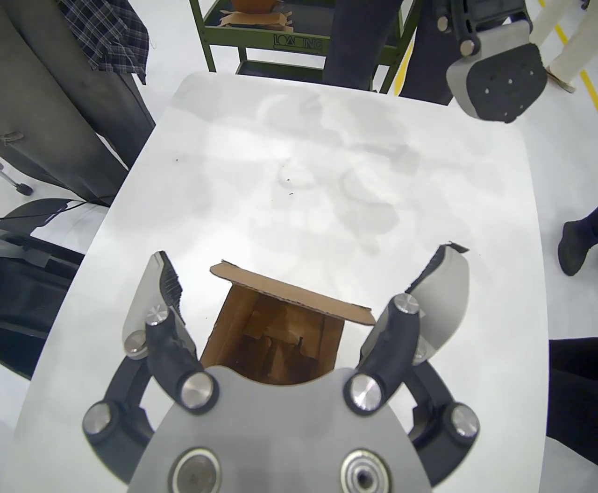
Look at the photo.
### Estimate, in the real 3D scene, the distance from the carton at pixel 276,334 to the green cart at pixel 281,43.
Estimated: 0.850 meters.

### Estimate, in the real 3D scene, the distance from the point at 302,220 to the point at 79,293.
Estimated: 0.307 meters.

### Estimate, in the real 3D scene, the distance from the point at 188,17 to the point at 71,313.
Estimated: 2.070 meters.

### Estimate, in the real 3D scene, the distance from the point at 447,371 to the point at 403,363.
Estimated: 0.241 meters.

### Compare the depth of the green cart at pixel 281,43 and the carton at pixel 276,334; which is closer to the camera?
The closer one is the carton.

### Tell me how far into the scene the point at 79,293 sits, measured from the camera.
Looks like 0.275 meters.

